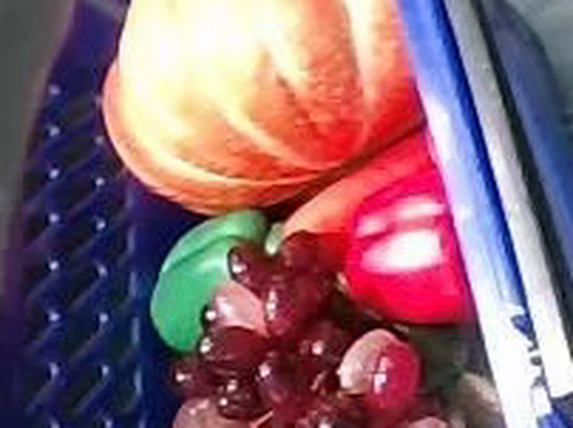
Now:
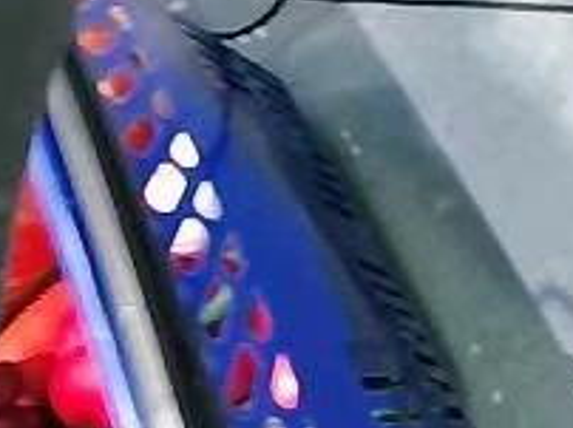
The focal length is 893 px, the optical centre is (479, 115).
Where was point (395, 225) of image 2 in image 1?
out of view
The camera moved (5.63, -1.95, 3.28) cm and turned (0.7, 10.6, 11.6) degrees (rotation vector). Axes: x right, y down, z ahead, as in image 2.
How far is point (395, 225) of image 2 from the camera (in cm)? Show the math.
Match in image 1: out of view, so can't triangulate
Depth by eye ≈ 63.4 cm
